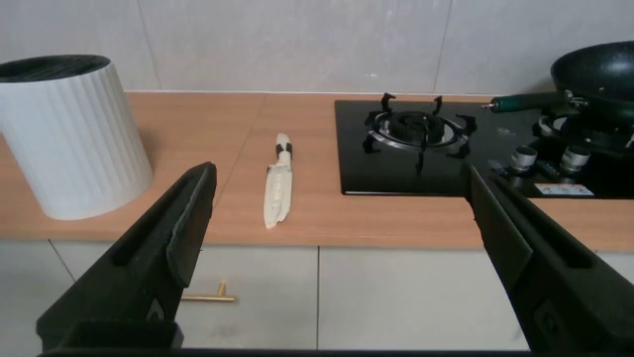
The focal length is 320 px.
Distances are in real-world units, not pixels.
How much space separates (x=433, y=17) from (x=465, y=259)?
2.149 feet

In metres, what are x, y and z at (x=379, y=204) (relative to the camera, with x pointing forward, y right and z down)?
(0.491, 0.098, 0.041)

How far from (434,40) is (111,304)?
3.245 feet

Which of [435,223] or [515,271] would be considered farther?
[435,223]

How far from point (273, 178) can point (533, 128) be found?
582 mm

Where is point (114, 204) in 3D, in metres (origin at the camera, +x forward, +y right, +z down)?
(0.477, -0.298, 0.040)

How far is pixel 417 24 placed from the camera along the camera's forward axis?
86.4cm

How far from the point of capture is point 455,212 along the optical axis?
478 millimetres

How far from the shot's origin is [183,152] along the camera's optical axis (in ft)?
2.001

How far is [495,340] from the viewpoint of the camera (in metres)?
0.679

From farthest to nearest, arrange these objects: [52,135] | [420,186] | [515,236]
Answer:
1. [420,186]
2. [52,135]
3. [515,236]

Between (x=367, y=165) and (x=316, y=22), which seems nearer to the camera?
(x=367, y=165)

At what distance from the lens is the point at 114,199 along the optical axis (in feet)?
1.561

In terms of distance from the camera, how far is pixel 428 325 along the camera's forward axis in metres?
0.645

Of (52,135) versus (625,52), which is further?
(625,52)

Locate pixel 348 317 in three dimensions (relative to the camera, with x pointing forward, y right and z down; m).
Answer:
(0.628, 0.065, 0.273)

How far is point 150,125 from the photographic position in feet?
2.323

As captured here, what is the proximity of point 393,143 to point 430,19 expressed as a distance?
44.4 cm

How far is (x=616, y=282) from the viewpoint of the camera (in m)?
0.071

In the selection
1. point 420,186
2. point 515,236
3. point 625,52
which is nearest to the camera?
point 515,236

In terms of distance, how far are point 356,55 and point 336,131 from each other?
342 mm

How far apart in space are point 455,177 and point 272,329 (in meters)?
0.457

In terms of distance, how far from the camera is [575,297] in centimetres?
6.8
